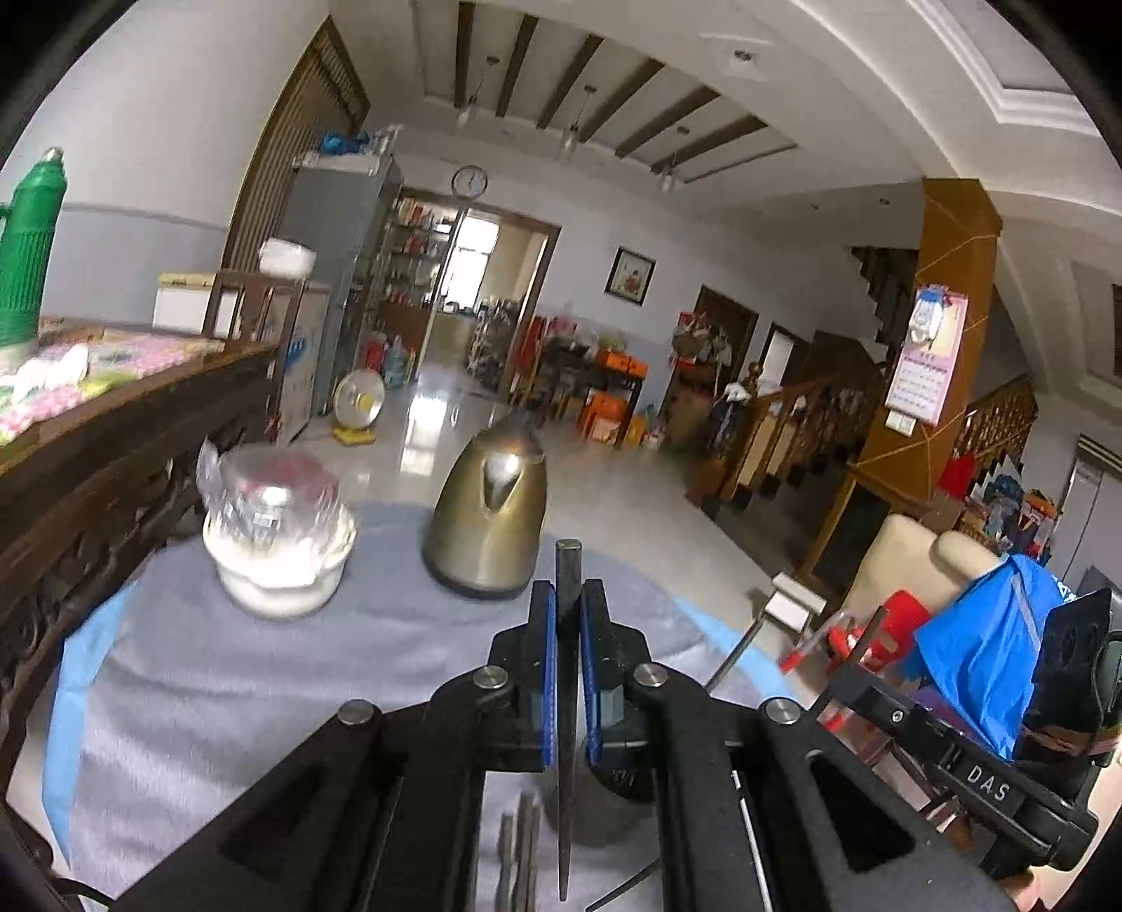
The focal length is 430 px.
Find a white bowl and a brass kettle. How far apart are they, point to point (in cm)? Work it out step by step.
White bowl: at (266, 600), depth ≈ 34.8 cm
Brass kettle: at (484, 527), depth ≈ 50.9 cm
Offset across the image ≈ 21.5 cm
Depth offset = 50.9 - 34.8 = 16.1 cm
Distance = √(offset across the image² + depth offset²) = √(21.5² + 16.1²) = 26.9 cm
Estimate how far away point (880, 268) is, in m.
3.349
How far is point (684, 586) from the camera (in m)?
2.017
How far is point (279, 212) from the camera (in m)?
1.903
